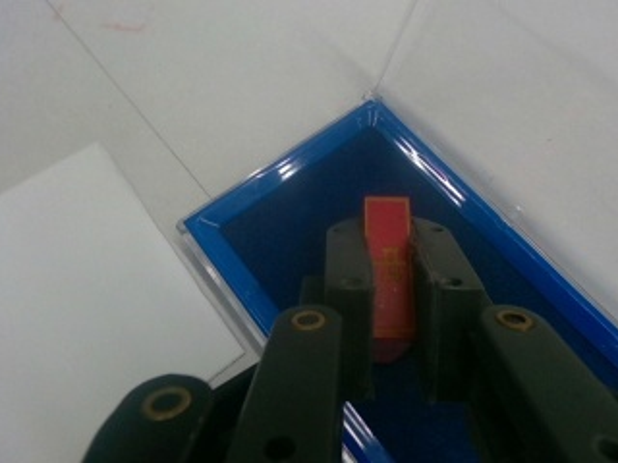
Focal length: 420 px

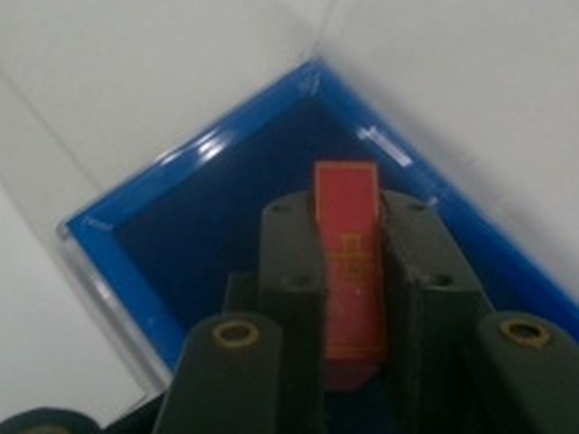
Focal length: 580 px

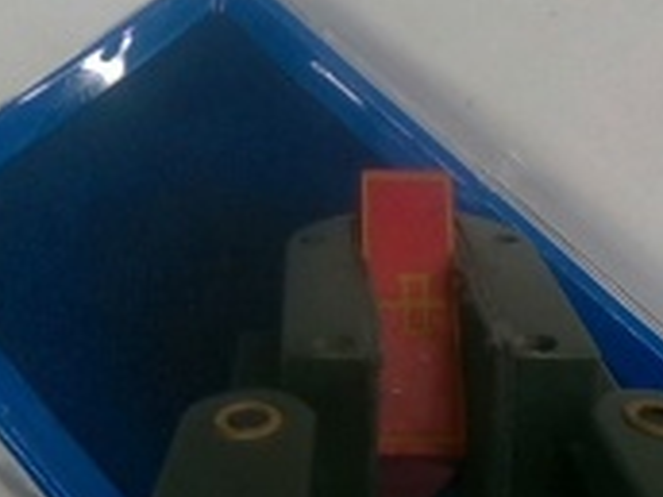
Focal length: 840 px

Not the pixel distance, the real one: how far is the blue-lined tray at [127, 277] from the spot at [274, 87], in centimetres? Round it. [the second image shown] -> 7cm
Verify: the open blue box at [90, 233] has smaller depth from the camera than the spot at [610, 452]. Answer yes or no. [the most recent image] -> no
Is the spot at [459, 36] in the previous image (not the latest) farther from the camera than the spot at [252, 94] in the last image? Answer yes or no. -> yes
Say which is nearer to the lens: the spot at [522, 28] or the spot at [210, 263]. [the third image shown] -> the spot at [210, 263]
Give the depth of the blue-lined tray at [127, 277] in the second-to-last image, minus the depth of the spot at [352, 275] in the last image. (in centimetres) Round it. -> 5cm
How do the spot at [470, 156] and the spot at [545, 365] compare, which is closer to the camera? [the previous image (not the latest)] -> the spot at [545, 365]
